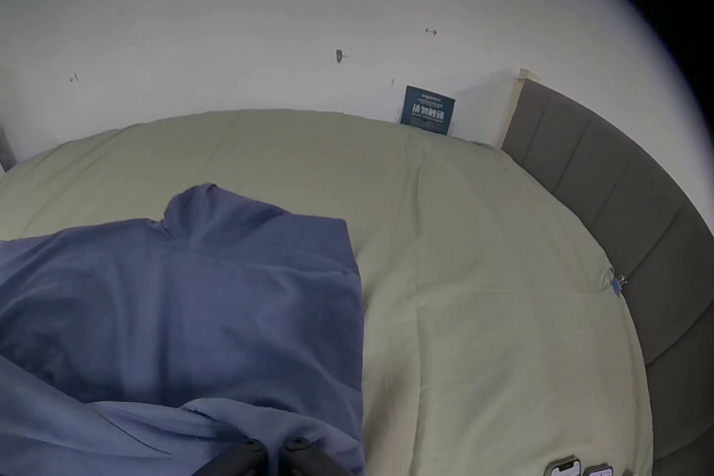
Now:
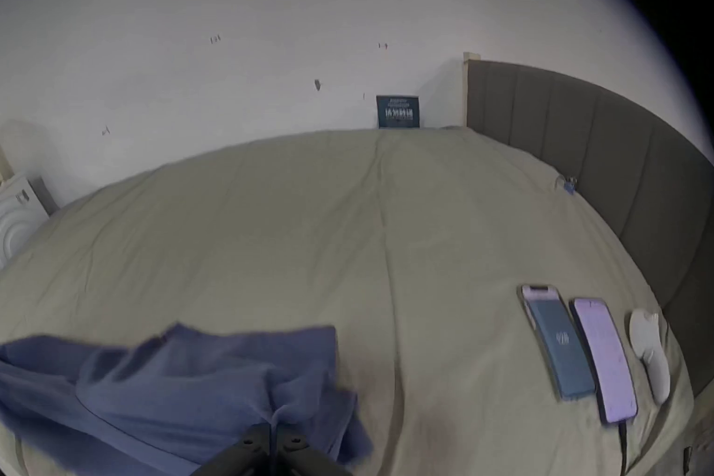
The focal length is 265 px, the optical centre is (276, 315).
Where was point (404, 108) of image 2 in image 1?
[435, 108]
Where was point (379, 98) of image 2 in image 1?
[409, 89]
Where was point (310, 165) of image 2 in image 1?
[316, 177]
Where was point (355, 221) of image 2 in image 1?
[381, 342]
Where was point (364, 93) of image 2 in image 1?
[393, 79]
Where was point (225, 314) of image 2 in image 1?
out of view
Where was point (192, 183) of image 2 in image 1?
[147, 170]
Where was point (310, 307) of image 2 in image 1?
out of view
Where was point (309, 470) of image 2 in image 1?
on the gripper
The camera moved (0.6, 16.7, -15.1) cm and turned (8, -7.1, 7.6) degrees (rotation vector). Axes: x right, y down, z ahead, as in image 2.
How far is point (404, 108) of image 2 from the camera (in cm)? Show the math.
In image 1: (435, 108)
Lens distortion: too large to triangulate
Estimated depth ≈ 77.4 cm
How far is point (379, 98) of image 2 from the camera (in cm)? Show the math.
In image 1: (409, 89)
Lens distortion: too large to triangulate
Estimated depth ≈ 76.6 cm
